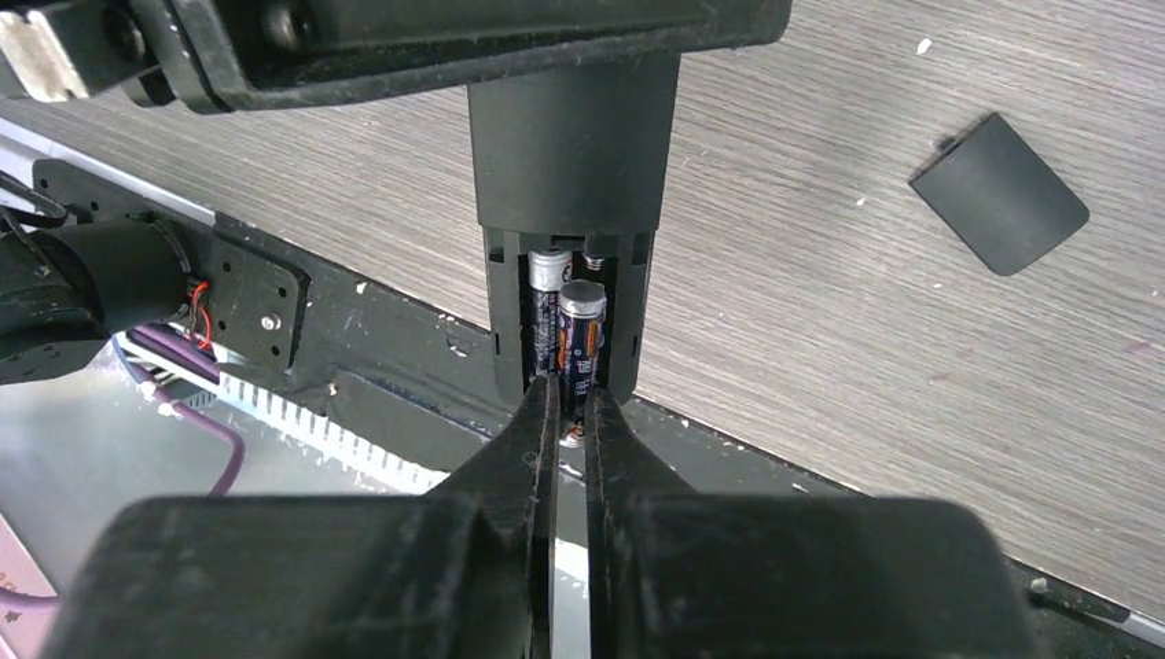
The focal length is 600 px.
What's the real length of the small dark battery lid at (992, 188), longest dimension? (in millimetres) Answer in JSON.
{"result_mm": 56}

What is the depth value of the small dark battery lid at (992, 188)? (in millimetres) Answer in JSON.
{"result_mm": 232}

